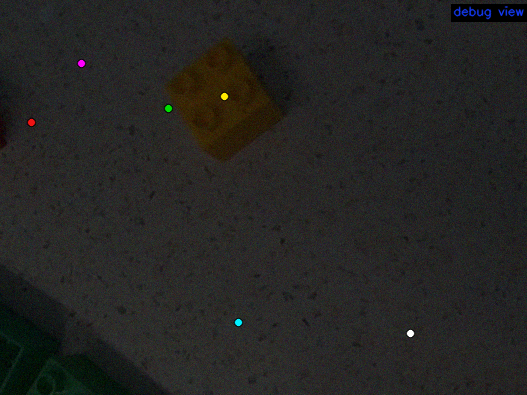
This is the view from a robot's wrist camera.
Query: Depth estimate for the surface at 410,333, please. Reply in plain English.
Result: I'd say 20.5cm.
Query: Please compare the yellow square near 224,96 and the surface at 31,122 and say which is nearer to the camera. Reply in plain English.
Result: Closer: the yellow square near 224,96
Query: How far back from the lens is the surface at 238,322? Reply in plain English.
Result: I'd estimate 22.9cm.
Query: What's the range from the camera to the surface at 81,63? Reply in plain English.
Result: 27.7cm from the camera.
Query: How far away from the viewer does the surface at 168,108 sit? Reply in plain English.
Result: It's about 25.8cm away.
